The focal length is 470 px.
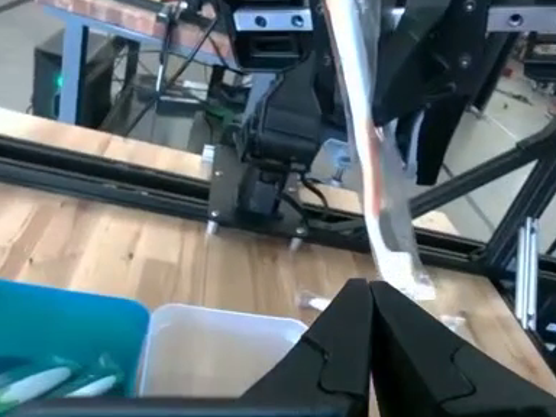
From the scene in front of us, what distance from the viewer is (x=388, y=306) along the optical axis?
3.45 inches

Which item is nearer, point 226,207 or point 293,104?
point 293,104

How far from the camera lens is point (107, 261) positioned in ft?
1.609

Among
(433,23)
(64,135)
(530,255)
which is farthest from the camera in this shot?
(64,135)

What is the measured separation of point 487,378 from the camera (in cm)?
6.0

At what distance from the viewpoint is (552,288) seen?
0.690 metres

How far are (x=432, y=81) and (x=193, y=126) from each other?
252.5cm

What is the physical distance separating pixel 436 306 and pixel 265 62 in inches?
16.72

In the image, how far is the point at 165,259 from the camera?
516 mm

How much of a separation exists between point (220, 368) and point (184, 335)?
5.0 cm

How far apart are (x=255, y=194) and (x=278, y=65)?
32.8 centimetres

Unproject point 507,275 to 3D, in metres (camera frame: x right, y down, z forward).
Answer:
(0.339, 0.099, 0.659)

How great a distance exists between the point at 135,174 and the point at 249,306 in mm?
242

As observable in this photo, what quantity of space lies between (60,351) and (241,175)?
1.167 ft

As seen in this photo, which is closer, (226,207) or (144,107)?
(226,207)

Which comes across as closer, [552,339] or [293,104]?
[293,104]

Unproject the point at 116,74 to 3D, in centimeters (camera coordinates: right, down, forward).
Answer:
(-77.5, -64.8, 238.4)

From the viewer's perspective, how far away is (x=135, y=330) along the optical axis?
0.360m

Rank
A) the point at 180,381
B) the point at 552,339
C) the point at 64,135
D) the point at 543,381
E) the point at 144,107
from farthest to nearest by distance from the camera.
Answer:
the point at 144,107, the point at 552,339, the point at 64,135, the point at 543,381, the point at 180,381

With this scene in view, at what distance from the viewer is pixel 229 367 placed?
0.404 meters

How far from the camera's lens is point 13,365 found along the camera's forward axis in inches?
14.24

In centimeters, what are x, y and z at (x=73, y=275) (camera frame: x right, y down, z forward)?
(-19.2, 6.4, 45.9)

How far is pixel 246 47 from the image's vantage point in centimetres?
26.7
